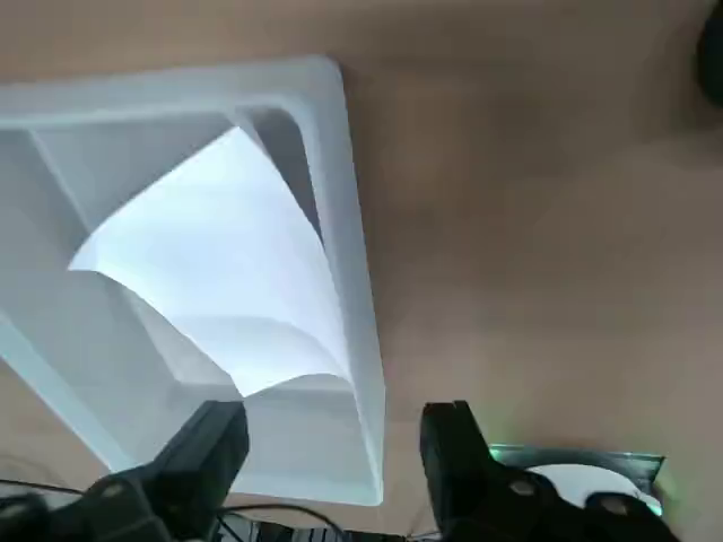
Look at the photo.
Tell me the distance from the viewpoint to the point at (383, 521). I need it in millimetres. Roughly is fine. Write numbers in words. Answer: Six hundred twelve millimetres.
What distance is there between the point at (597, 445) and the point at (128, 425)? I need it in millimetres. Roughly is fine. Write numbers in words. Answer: Four hundred forty-eight millimetres.
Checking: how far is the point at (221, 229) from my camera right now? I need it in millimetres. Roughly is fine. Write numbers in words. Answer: Three hundred twenty-one millimetres.
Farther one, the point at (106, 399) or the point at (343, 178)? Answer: The point at (106, 399).
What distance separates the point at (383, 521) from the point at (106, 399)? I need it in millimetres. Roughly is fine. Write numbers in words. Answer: Four hundred twenty millimetres.
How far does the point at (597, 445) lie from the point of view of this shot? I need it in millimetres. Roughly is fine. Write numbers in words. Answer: Four hundred twenty-nine millimetres.
